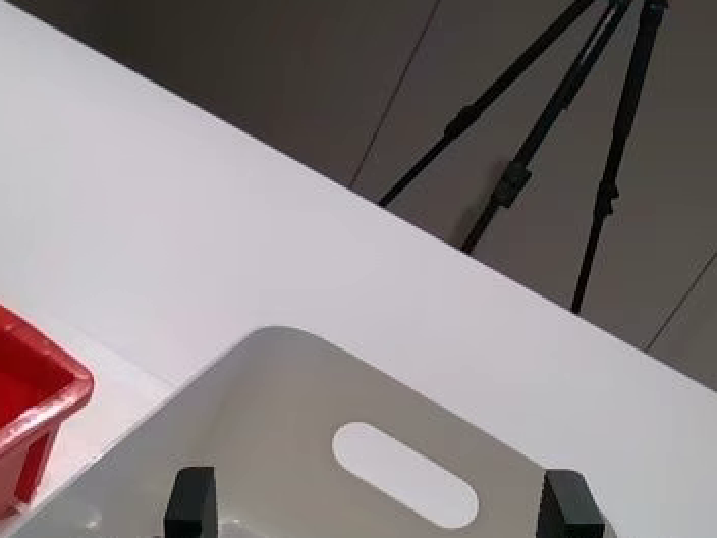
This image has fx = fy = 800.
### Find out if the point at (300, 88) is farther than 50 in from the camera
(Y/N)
Y

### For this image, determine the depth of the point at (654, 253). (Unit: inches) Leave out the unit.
69.9

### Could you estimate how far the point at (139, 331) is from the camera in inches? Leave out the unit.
23.3

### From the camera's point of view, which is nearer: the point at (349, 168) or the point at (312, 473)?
point at (312, 473)

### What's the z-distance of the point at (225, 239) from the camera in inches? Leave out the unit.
29.4

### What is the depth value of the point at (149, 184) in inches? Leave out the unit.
30.1

